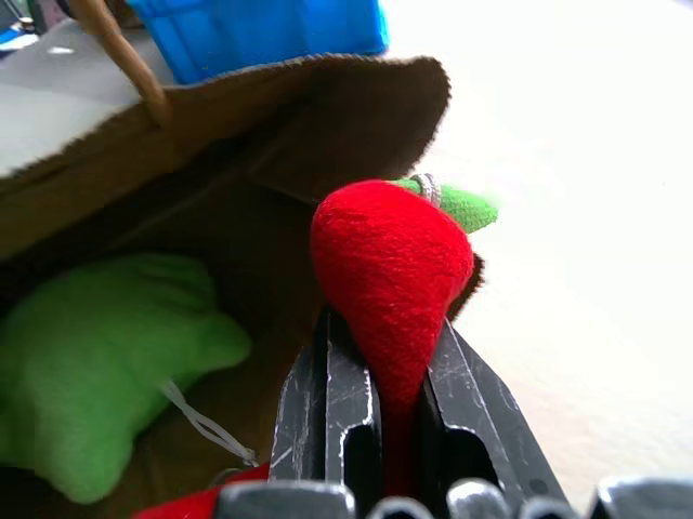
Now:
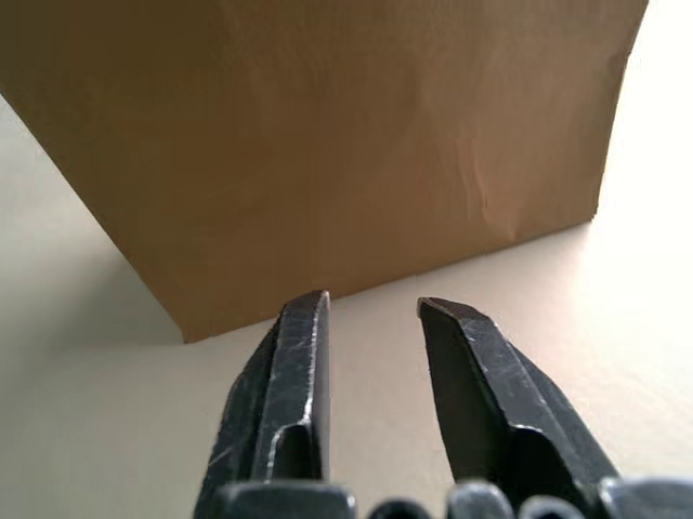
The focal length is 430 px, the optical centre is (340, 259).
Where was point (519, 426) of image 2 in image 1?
on the gripper
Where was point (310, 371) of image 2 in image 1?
on the gripper
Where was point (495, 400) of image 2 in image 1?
on the gripper
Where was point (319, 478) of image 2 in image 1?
on the gripper
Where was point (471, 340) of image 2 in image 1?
on the gripper
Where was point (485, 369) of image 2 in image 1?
on the gripper
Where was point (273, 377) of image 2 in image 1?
on the gripper
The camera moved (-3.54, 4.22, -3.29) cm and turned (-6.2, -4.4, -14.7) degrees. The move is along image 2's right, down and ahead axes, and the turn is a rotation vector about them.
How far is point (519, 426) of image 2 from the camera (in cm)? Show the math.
Match in image 1: it moves with the camera, so can't triangulate
Depth by eye ≈ 5.9 cm
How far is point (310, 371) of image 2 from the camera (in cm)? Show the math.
Match in image 1: it moves with the camera, so can't triangulate
Depth by eye ≈ 6.5 cm
